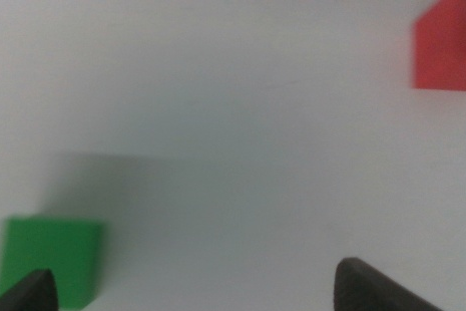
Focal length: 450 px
Q1. Please say distance from gripper finger tip until the green cube located at (53, 244). I need it in mm.
A1. 162 mm

Q2. So is the red cube located at (461, 28) left of the fingers, or right of them?
A2. right

Q3. Up or down, and how much, to bring the fingers in line with the red cube located at (461, 28) in the wrist camera picture? I need it in mm.
A3. up: 54 mm

Q4. Robot, how far forward along the gripper's pointing direction is the red cube located at (461, 28) from your fingertips? I need it in mm.
A4. 198 mm

